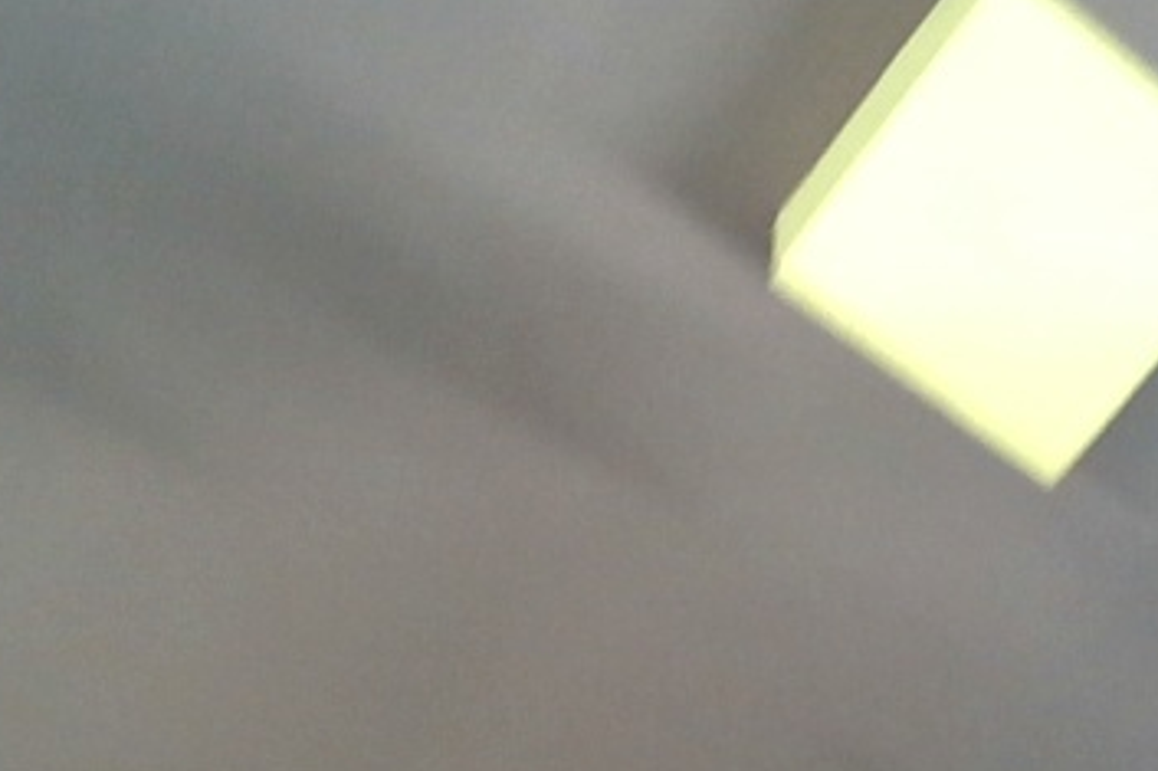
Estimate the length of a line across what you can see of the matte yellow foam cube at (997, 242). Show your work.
Actual size: about 6.2 cm
Edge pixels: (890, 370), (1146, 67)
Apparent size = sqrt((1146 - 890)^2 + (370 - 67)^2) = 397 px
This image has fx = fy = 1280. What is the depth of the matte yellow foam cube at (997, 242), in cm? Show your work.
Distance = focal length * actual size / apparent size = 1280 * 6.2 / 397 = 20.0 cm
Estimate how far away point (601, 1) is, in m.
0.256
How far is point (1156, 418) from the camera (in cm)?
27.9
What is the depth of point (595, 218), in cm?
26.9
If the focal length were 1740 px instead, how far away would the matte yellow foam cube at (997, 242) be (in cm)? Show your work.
Distance = focal length * actual size / apparent size = 1740 * 6.2 / 397 = 27.2 cm
